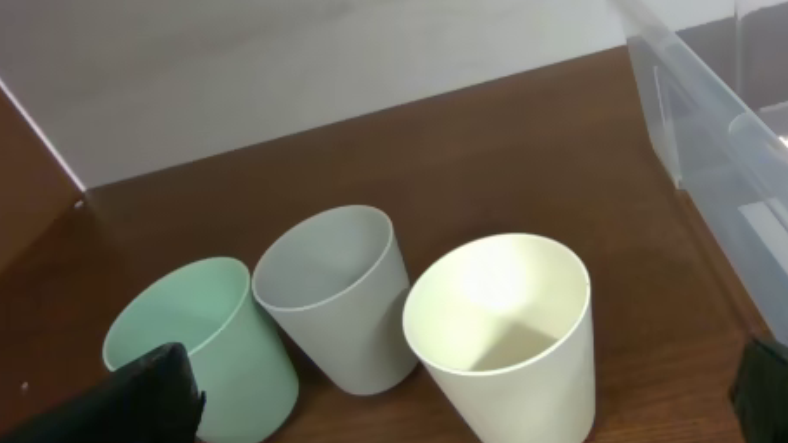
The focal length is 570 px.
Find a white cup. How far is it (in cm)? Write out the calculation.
Location: (328, 271)
Edge pixels: (293, 227), (416, 359)
Apparent size = √((416 − 293)² + (359 − 227)²) = 180 px
Physical size ≈ 10.1 cm
Distance from the camera = focal length × physical size ÷ apparent size = 570 × 10.1 ÷ 180 = 32.0 cm
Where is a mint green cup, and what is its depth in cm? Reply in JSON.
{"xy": [195, 310], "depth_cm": 32.5}
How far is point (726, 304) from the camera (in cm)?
29.8
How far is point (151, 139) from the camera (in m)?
0.669
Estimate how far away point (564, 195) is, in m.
0.417
